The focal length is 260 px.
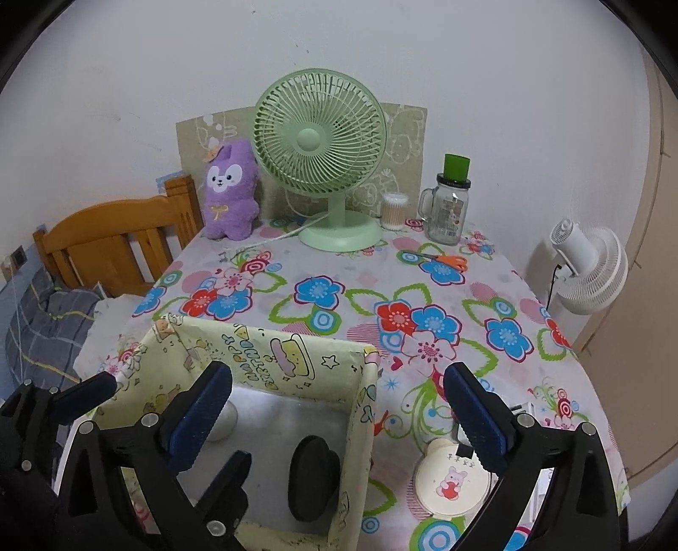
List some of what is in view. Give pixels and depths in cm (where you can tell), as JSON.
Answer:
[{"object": "matte black disc", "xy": [313, 479], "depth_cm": 15.5}, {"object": "glass jar", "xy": [447, 212]}, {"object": "paper-covered box", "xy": [271, 351], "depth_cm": 20.1}, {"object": "glossy floral tablecloth", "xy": [339, 271], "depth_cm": 43.7}, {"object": "paper-lined box", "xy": [296, 360], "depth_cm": 20.0}, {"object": "round cream lid", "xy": [451, 483], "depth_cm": 16.5}]

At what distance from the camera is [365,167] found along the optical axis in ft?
1.22

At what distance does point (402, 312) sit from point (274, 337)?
0.21 m

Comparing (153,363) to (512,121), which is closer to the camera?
(153,363)

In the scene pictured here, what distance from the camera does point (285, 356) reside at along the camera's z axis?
20.0 cm

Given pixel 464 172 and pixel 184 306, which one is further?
pixel 464 172

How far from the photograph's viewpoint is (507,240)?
65.8cm

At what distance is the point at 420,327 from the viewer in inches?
13.05

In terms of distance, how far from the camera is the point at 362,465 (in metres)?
0.12

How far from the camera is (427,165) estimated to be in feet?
1.80

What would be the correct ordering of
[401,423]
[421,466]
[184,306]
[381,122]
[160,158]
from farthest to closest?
[160,158], [184,306], [381,122], [401,423], [421,466]

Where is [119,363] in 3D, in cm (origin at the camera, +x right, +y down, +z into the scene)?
(-30.7, 10.3, 26.4)

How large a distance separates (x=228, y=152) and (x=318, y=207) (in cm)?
25.5

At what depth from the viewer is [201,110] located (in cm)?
44.5

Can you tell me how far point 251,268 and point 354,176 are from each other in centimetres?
23.7

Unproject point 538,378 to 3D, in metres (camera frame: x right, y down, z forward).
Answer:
(0.259, 0.113, 0.247)

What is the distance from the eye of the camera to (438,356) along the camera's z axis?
0.29 m
